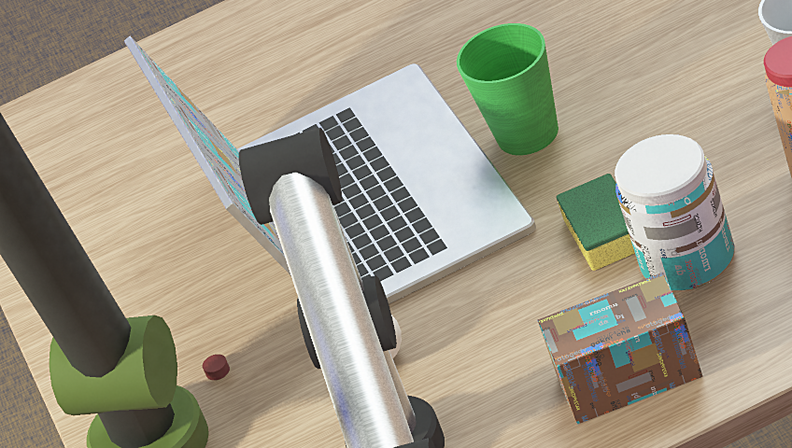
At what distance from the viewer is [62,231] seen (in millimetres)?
2714

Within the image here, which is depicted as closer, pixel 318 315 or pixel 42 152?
pixel 318 315

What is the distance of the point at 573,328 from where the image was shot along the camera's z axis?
110.03 inches

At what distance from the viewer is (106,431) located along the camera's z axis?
115.25 inches

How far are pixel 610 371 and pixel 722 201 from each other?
272mm

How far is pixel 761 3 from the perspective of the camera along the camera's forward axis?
9.973 ft

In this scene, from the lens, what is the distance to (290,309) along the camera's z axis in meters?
3.035

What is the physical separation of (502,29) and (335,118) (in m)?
0.219

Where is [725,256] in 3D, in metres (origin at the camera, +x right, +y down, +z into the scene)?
(0.299, 0.029, 2.891)

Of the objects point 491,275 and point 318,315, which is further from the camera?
point 491,275

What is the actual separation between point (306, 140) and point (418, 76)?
0.613 m

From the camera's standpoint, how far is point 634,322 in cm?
277.8

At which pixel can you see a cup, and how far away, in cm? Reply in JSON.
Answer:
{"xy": [512, 86], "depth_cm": 303.5}

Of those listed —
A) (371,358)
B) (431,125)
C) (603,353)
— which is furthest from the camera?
(431,125)

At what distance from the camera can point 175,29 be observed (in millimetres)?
3427

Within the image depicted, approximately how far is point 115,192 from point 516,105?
1.480 ft

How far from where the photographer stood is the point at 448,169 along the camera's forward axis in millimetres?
3104

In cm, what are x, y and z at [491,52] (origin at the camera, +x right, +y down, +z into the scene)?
(9.3, -16.7, 310.6)

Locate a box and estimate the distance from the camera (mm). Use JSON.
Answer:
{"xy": [620, 347], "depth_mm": 2769}
